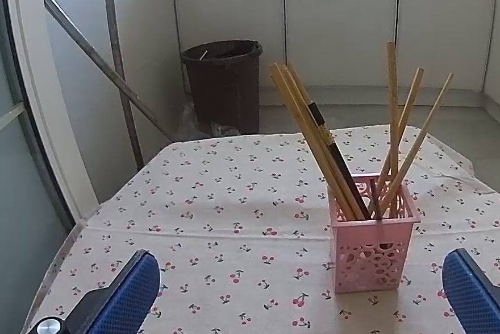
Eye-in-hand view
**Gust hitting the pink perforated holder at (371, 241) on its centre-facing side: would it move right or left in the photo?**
right

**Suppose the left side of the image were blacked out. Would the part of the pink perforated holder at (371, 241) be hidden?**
no

